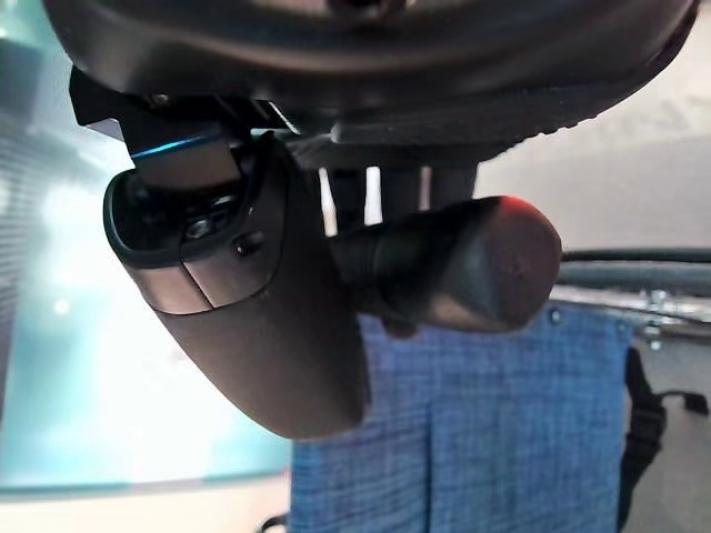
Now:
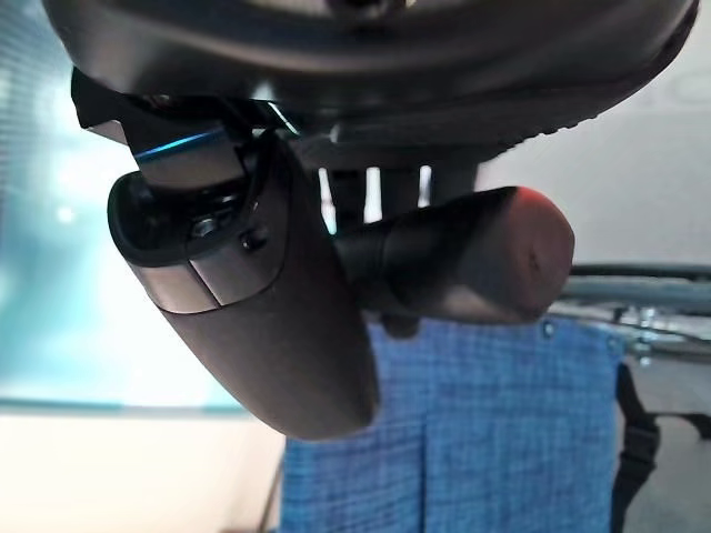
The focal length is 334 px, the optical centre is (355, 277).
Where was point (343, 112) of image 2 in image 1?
on the gripper
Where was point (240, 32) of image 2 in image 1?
on the gripper
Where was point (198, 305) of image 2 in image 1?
on the gripper
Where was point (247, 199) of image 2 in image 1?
on the gripper
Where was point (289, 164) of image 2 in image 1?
on the gripper
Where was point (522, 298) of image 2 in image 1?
on the gripper
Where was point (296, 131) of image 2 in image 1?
on the gripper
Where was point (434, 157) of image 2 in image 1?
on the gripper
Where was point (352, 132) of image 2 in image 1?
on the gripper
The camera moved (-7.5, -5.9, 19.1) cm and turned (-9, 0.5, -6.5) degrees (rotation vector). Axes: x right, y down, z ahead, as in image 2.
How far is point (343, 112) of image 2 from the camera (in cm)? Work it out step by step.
In image 1: it moves with the camera, so can't triangulate
Depth by eye: about 5.5 cm
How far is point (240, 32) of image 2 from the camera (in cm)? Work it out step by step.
In image 1: it moves with the camera, so can't triangulate
Depth by eye: about 3.8 cm
